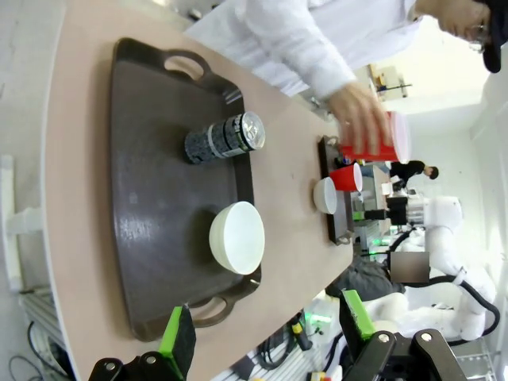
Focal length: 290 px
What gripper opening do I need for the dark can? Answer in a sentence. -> Measured across, the dark can comes to 2.0 in.
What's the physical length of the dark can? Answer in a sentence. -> Lengthwise, the dark can comes in at around 4.7 in.
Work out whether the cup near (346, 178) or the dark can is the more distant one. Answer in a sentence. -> From the camera's viewpoint, the farther of the cup near (346, 178) and the dark can is the cup.
